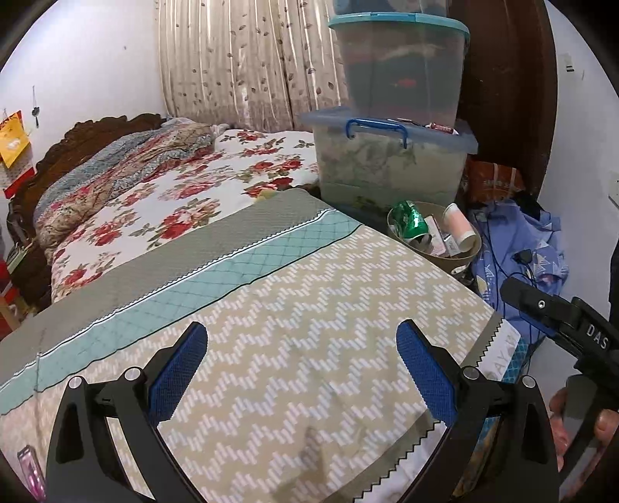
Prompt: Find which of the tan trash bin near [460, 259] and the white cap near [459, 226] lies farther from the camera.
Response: the white cap

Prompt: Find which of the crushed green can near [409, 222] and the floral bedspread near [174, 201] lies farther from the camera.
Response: the floral bedspread

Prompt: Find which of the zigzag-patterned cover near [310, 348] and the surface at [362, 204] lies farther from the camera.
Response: the surface at [362, 204]

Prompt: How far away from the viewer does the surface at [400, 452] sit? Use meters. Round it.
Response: 0.15 m

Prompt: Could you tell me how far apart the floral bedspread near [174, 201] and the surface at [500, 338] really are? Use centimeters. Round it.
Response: 103 cm

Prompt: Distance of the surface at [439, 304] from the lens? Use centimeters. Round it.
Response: 29 cm

